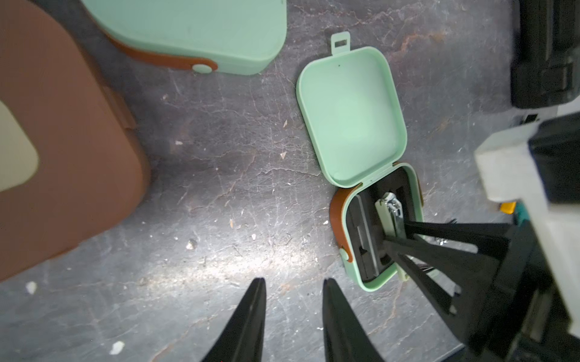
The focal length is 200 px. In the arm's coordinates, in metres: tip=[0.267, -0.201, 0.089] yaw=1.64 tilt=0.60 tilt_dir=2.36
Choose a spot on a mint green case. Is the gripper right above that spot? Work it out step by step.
Mint green case: at (230, 32)
Spot straight below the gripper: (248, 234)
Gap right in the picture ≈ -0.016 m
Gap up in the picture ≈ 0.127 m
Picture right, in the arm's axes = (cos(yaw), sin(yaw)) = (cos(1.64), sin(1.64)) = (-0.069, 0.998)
Picture up, in the arm's axes = (-sin(yaw), cos(yaw)) = (-0.998, -0.069)
Move = gap right * picture right + gap up * picture up = -0.016 * (-0.069, 0.998) + 0.127 * (-0.998, -0.069) = (-0.126, -0.025) m
Target = tip + move = (0.267, -0.201) + (-0.126, -0.025) = (0.141, -0.226) m
Length of the move = sqrt((-0.126)^2 + (-0.025)^2) = 0.128 m
Lined up (within 0.02 m)? 0.128 >= 0.02, so no
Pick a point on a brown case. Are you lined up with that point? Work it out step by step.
Brown case: at (85, 189)
Spot straight below the gripper: (248, 234)
Gap right in the picture ≈ -0.086 m
Gap up in the picture ≈ 0.045 m
Picture right, in the arm's axes = (cos(yaw), sin(yaw)) = (cos(1.64), sin(1.64)) = (-0.069, 0.998)
Picture up, in the arm's axes = (-sin(yaw), cos(yaw)) = (-0.998, -0.069)
Move = gap right * picture right + gap up * picture up = -0.086 * (-0.069, 0.998) + 0.045 * (-0.998, -0.069) = (-0.039, -0.089) m
Target = tip + move = (0.267, -0.201) + (-0.039, -0.089) = (0.228, -0.290) m
Length of the move = sqrt((-0.039)^2 + (-0.089)^2) = 0.097 m
Lined up (within 0.02 m)? 0.097 >= 0.02, so no
